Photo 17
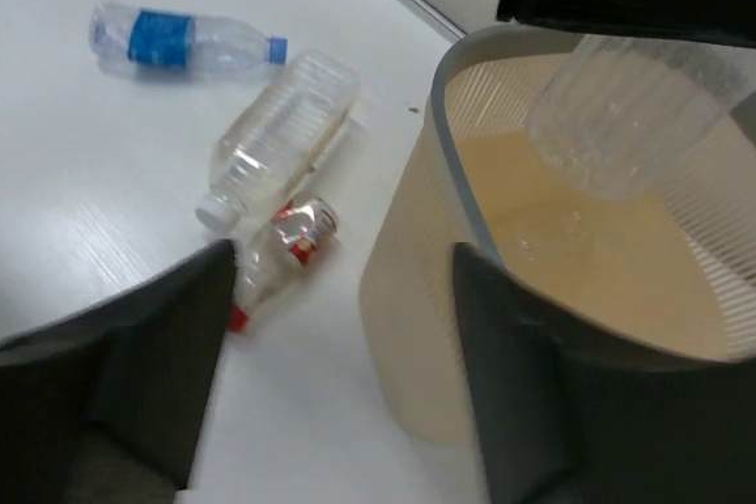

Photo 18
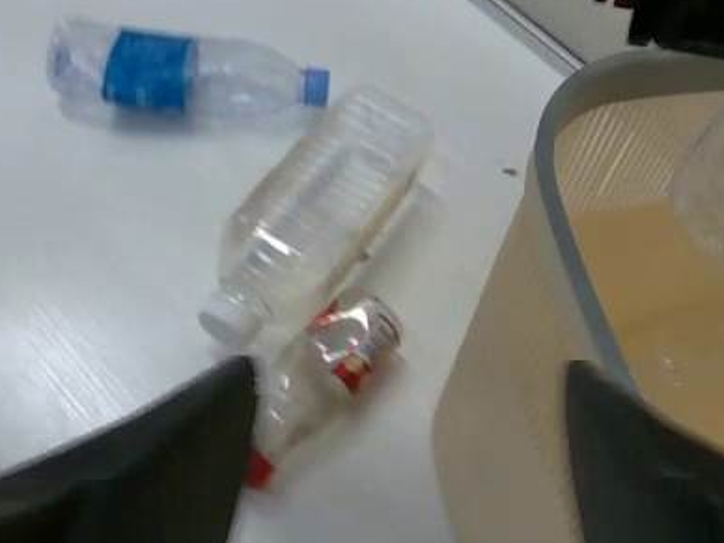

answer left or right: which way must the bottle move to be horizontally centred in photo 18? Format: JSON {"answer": "right"}
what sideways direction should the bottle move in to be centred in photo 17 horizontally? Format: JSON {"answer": "right"}
